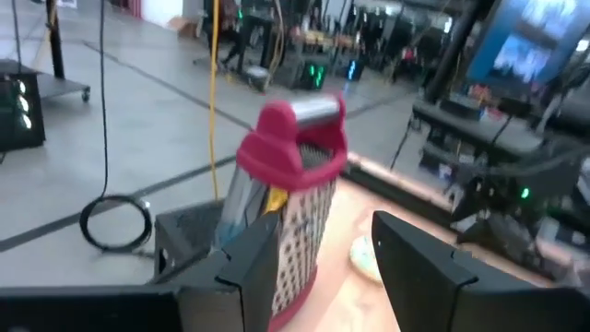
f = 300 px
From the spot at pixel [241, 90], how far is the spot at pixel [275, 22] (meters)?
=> 1.24
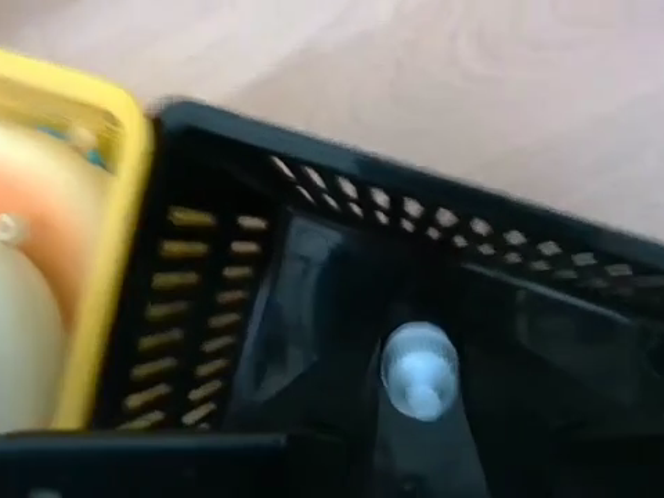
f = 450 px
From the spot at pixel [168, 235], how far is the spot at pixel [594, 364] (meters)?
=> 0.12
